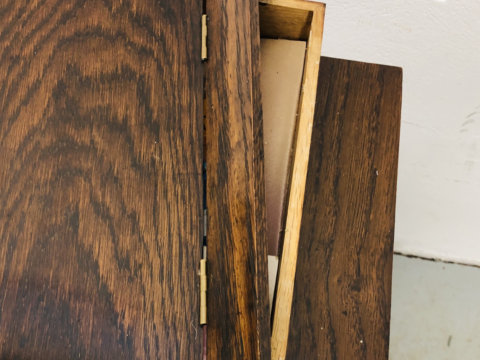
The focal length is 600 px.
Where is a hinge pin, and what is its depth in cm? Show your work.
Position in the image: (203, 292)
Endpoints: (203, 259), (203, 325)
Size in the image = 325 - 259 = 66 px
True size: about 3.4 cm
Depth = focal length * true size / size in the image = 600 * 3.4 / 66 = 30.9 cm
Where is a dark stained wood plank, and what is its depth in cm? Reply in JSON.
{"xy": [61, 218], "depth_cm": 31.8}
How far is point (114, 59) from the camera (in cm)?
35.0
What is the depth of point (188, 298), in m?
0.313
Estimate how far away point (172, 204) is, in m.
0.326
